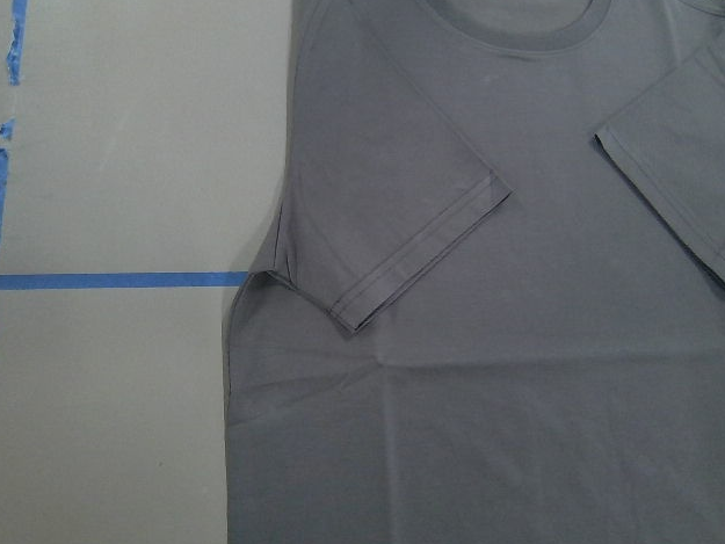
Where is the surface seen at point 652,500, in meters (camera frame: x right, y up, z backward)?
(0.205, -0.161, -0.379)

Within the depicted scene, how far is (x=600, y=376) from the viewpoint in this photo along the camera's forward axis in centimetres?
39.6

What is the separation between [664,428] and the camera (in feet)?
1.291

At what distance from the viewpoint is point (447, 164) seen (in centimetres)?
41.7

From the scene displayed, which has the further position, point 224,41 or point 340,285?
point 224,41

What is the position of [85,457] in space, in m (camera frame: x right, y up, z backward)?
(-0.172, -0.115, -0.333)

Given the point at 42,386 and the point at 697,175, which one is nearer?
the point at 42,386

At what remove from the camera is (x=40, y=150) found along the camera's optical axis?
1.229 feet

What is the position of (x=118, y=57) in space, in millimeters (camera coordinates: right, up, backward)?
(-181, 159, -400)

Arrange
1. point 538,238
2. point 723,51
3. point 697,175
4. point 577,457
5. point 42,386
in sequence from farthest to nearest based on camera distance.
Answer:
point 723,51
point 697,175
point 538,238
point 577,457
point 42,386

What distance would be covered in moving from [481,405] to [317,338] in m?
0.124

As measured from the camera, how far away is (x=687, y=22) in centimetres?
49.1

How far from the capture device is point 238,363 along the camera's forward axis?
0.360 m

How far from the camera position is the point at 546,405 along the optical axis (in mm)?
385

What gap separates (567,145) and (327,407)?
282 millimetres

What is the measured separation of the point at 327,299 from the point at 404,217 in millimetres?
85

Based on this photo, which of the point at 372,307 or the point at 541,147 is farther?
the point at 541,147

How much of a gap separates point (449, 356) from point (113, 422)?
0.742ft

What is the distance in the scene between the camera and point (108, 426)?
339 millimetres

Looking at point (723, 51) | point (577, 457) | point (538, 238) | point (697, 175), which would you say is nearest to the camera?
point (577, 457)

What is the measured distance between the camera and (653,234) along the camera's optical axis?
1.414 feet

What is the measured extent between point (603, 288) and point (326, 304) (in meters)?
0.213

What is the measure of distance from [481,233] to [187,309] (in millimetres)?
220
